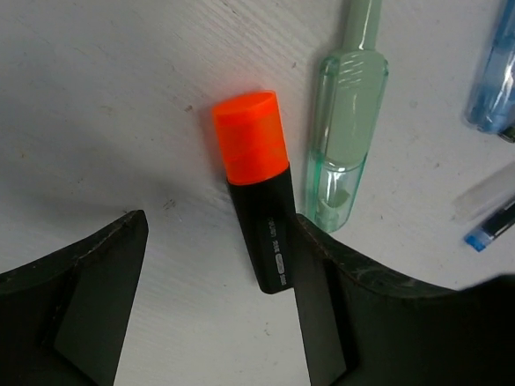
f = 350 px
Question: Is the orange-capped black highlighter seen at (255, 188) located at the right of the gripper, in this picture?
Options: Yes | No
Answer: Yes

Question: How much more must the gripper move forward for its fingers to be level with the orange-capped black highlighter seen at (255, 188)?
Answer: 0.5 centimeters.

